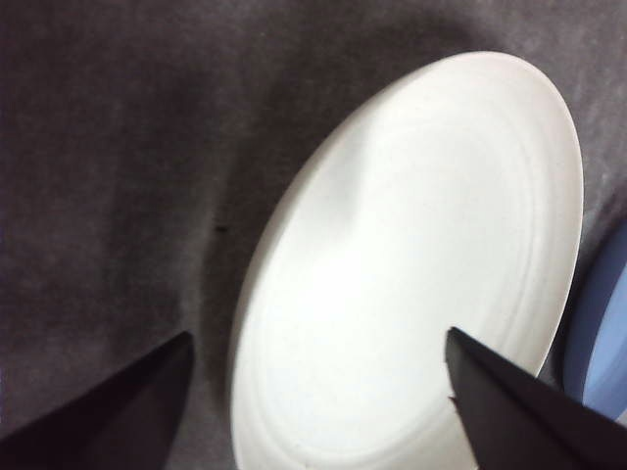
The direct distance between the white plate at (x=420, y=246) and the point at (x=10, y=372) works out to 6.0 inches.
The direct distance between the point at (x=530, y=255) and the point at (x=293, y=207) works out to 6.7 inches.
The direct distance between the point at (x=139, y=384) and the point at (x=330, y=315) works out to 3.4 inches.
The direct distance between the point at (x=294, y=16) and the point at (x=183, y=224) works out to 2.8 inches.
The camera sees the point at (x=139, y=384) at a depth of 3.6 inches.
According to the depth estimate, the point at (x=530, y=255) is 9.5 inches from the camera.
